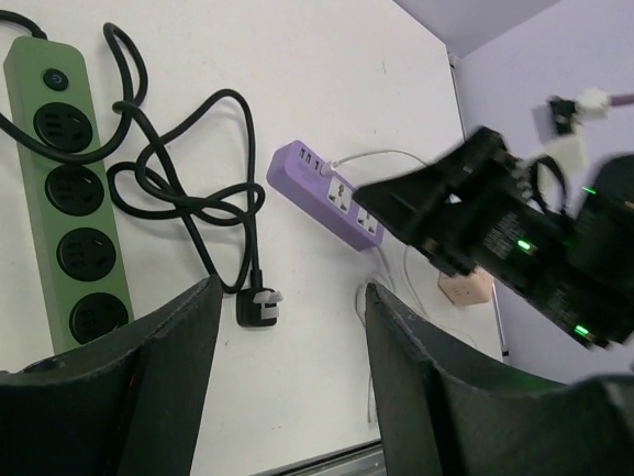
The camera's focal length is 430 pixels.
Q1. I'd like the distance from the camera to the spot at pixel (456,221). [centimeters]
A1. The estimated depth of the spot at pixel (456,221) from the camera is 30.9 centimeters.

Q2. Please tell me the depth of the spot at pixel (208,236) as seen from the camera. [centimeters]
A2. The range from the camera to the spot at pixel (208,236) is 38.5 centimeters.

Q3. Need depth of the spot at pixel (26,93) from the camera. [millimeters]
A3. Relative to the camera, the spot at pixel (26,93) sits at a depth of 282 millimeters.

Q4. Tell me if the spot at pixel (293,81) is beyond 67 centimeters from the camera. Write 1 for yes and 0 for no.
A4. 0

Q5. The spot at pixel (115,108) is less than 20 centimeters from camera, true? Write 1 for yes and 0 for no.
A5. 0

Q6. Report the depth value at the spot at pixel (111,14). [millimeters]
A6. From the lens, the spot at pixel (111,14) is about 371 millimeters away.

